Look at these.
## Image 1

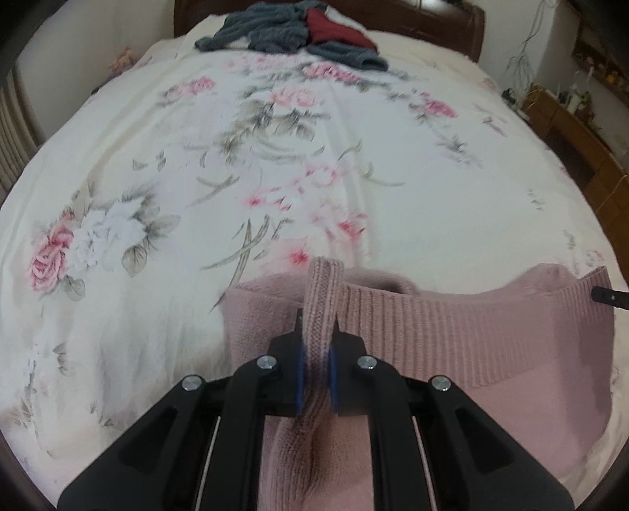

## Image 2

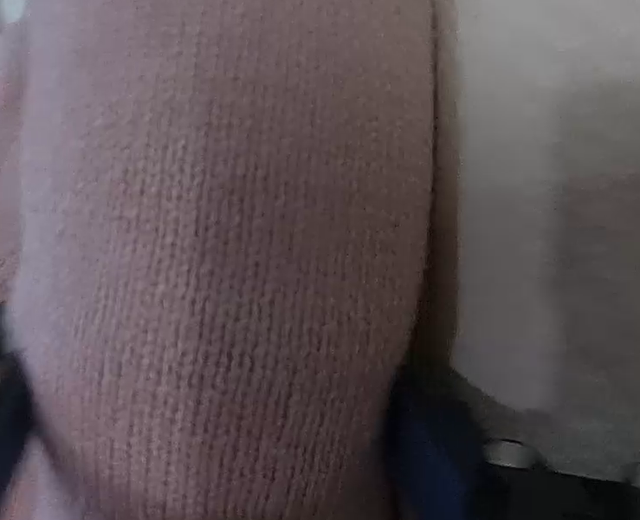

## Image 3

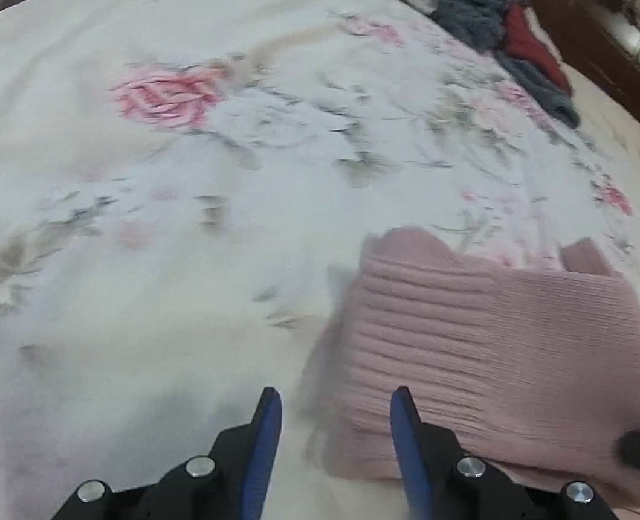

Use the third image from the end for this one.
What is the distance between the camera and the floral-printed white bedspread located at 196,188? 22.6 cm.
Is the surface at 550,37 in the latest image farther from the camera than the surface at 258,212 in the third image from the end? Yes.
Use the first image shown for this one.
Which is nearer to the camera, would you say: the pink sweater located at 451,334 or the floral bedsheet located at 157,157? The pink sweater.
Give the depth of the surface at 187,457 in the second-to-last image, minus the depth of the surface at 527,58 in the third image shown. -64.2 cm.
